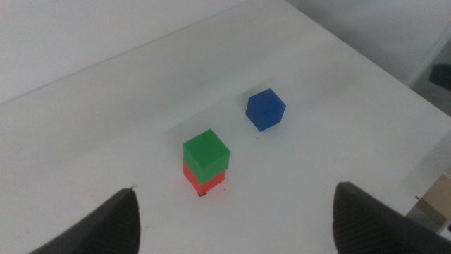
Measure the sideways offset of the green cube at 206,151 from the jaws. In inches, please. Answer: left: 1.2 in
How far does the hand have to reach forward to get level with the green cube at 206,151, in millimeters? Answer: 309 mm
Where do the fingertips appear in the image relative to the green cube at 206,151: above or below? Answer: below
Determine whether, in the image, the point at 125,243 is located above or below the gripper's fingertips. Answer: below
